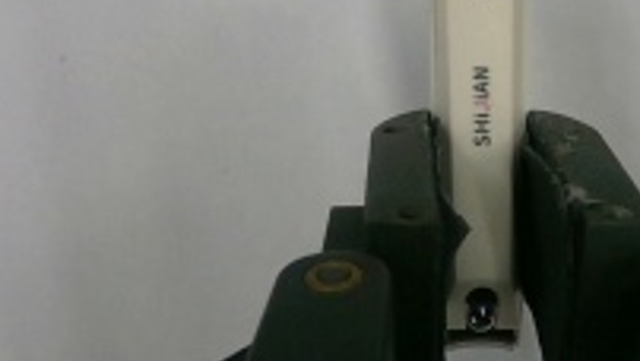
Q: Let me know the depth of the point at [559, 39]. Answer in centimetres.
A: ~13.2 cm.
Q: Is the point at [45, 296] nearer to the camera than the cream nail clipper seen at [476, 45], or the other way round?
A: The cream nail clipper seen at [476, 45].
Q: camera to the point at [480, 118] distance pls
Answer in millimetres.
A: ~90 mm.
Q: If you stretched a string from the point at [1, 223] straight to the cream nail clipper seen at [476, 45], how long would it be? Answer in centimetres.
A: ~10.8 cm.
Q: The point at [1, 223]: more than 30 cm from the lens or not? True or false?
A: False.
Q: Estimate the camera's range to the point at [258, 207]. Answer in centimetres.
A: ~13.9 cm.
